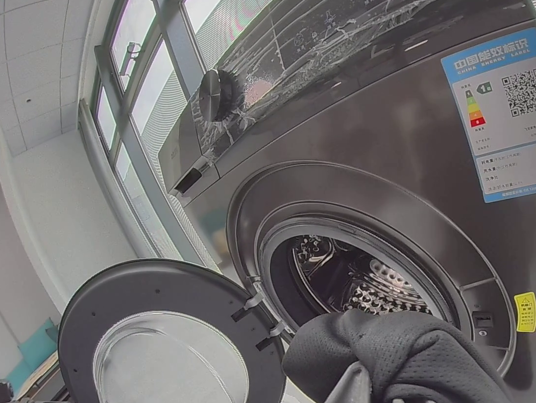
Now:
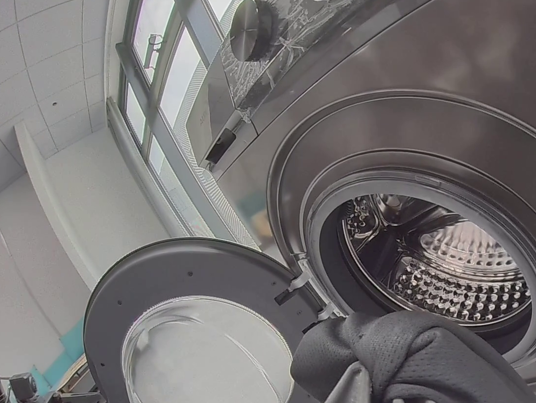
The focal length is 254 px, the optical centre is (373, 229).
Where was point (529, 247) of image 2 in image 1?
[428, 282]
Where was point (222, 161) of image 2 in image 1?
[189, 192]
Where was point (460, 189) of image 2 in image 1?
[372, 236]
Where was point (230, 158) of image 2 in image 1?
[195, 191]
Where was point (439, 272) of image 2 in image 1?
[387, 294]
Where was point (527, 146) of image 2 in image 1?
[416, 209]
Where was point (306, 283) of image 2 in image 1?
[260, 302]
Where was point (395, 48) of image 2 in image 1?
[320, 130]
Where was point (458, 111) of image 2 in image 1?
[366, 181]
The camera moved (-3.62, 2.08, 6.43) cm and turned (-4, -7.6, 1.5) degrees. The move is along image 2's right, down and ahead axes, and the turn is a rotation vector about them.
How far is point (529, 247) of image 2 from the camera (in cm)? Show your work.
Same point in image 1: (428, 282)
Lens distortion: too large to triangulate
Depth: about 19.0 cm
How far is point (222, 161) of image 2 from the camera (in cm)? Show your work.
Same point in image 1: (189, 192)
Lens distortion: too large to triangulate
Depth: about 35.0 cm
